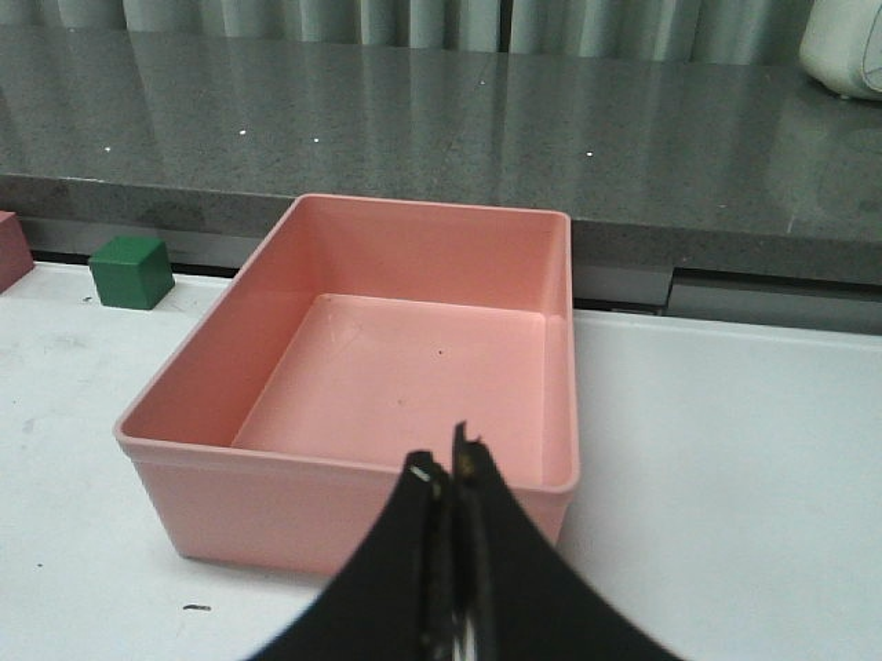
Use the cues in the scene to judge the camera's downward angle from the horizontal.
35°
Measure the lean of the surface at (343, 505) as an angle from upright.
3°
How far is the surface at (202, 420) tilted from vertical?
3°
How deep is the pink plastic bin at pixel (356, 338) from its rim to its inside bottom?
9.6 cm
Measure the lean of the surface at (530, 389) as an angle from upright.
89°
